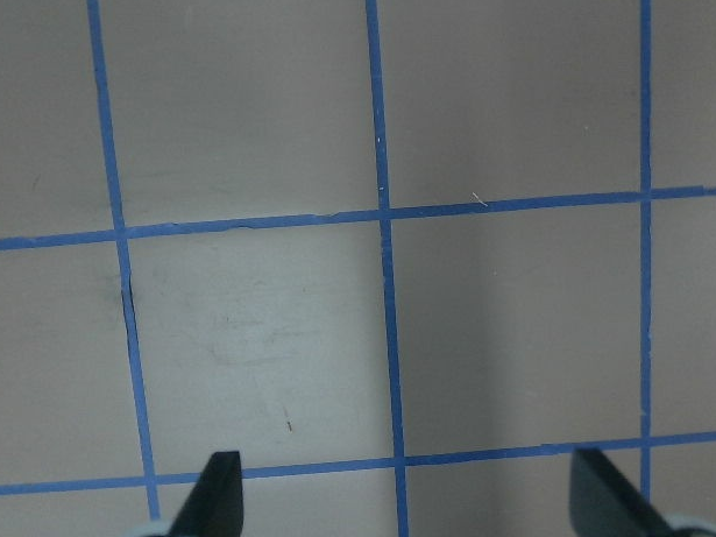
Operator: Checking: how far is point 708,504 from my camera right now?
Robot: Around 53.3 centimetres
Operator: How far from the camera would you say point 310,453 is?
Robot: Around 52.2 centimetres
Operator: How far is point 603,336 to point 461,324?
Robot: Around 13.6 centimetres
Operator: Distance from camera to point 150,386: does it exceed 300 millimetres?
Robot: Yep
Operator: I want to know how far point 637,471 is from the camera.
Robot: Around 52.8 centimetres
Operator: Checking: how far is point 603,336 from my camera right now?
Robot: Around 51.0 centimetres
